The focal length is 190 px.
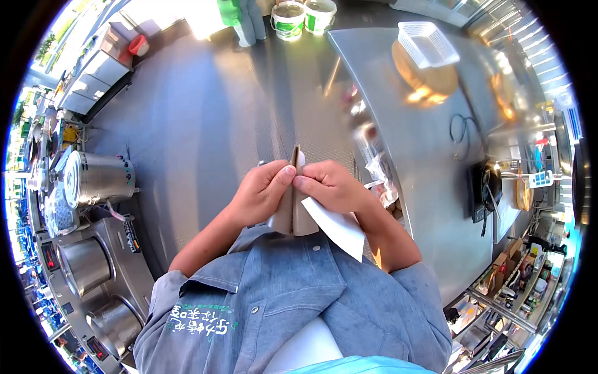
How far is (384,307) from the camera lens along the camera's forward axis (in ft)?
0.680

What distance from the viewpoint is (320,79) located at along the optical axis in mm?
1440

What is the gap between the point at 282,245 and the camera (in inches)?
13.93

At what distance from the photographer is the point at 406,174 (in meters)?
0.757

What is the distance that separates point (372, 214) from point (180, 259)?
1.254 ft

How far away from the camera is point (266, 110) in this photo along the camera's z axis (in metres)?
1.474

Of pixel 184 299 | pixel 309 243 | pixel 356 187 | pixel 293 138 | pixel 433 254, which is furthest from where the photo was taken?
pixel 293 138

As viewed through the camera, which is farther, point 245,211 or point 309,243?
point 309,243

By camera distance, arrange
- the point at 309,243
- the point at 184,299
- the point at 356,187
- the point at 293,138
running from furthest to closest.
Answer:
the point at 293,138 → the point at 309,243 → the point at 356,187 → the point at 184,299

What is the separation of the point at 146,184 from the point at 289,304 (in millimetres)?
1986

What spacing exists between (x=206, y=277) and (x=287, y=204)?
177 mm

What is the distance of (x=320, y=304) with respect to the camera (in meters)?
0.195

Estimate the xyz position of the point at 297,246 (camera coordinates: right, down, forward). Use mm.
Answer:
(1, 111, 350)

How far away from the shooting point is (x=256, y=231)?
1.412 ft

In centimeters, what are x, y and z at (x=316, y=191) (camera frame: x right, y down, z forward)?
(3.0, 0.6, 28.7)

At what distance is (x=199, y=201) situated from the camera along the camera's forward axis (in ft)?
5.224

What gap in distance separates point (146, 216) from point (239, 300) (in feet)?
6.322

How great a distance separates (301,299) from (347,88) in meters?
1.400

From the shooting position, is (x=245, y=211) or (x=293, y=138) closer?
(x=245, y=211)

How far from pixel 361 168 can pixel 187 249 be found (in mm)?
1321

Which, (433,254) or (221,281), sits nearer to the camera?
(221,281)

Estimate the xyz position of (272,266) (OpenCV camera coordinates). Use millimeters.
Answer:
(-41, 132, 301)

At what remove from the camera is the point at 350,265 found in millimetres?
298
